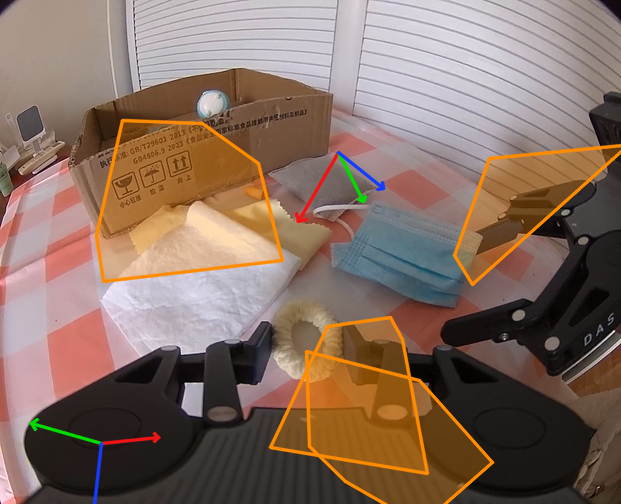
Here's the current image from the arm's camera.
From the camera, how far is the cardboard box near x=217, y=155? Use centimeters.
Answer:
23.2
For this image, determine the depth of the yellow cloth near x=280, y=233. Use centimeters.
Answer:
21.3
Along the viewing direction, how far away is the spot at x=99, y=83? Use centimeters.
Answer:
63.4
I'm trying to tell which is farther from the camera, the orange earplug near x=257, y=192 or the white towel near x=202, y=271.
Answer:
orange earplug
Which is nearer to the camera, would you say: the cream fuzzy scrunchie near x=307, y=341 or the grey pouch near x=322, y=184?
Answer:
cream fuzzy scrunchie
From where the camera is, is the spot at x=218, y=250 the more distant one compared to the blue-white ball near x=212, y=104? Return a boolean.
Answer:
false
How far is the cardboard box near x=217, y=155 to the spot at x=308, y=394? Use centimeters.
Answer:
20.1
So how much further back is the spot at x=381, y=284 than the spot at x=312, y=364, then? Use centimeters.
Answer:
6.1
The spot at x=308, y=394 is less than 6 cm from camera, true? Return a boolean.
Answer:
false
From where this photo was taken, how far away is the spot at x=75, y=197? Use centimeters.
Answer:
25.8
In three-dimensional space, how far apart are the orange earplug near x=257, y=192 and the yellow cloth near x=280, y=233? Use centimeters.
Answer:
6.0
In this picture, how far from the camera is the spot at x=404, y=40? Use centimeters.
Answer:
34.2
